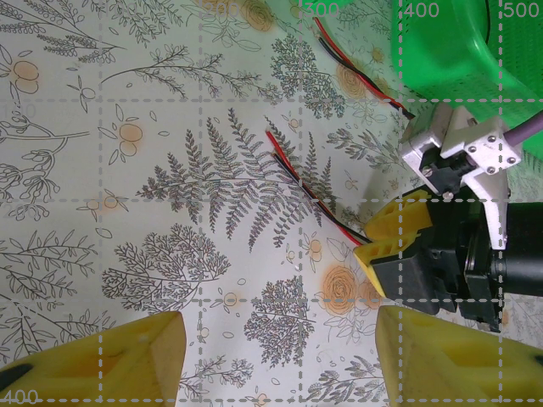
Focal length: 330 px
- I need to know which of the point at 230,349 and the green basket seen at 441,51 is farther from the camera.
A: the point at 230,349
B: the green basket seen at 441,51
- B
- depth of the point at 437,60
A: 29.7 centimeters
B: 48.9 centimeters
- A
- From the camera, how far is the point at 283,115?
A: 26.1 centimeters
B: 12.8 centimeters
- A
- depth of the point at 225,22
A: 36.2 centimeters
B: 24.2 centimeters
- B
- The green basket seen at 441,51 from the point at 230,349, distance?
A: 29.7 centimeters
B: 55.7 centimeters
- A
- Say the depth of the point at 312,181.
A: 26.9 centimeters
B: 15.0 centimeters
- A
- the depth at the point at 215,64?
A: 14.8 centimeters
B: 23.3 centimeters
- B
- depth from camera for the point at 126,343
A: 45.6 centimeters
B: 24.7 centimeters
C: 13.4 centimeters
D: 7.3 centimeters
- D
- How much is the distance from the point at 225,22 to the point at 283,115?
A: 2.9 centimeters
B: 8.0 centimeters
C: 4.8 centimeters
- B
